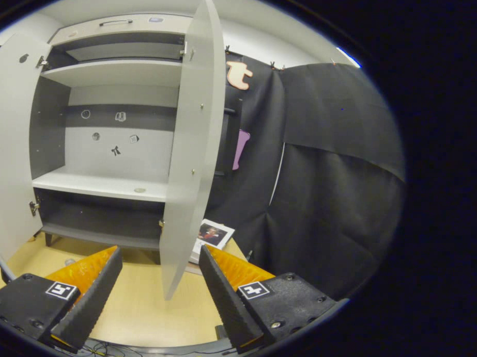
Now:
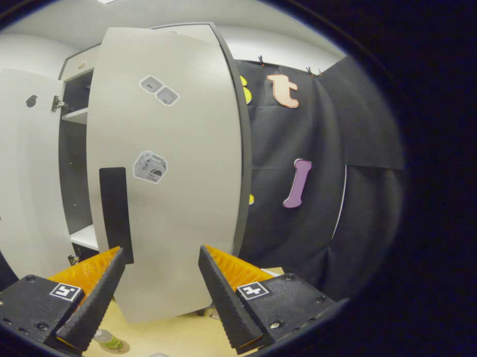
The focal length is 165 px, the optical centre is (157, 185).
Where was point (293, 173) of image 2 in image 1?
[237, 142]
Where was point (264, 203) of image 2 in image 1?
hidden
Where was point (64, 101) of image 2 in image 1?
[47, 61]
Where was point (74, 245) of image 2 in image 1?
[35, 189]
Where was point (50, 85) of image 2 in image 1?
[40, 47]
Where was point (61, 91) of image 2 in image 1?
[47, 52]
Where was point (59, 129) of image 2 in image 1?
[37, 83]
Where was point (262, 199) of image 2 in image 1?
hidden
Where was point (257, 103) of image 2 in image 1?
hidden
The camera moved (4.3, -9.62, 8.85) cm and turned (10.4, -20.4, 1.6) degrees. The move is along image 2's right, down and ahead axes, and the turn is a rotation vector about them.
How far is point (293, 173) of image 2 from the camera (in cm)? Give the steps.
Match in image 1: (237, 142)
Lens distortion: too large to triangulate
Depth: about 64.1 cm
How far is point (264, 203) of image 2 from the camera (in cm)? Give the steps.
Match in image 1: hidden, so can't triangulate
Depth: about 72.8 cm
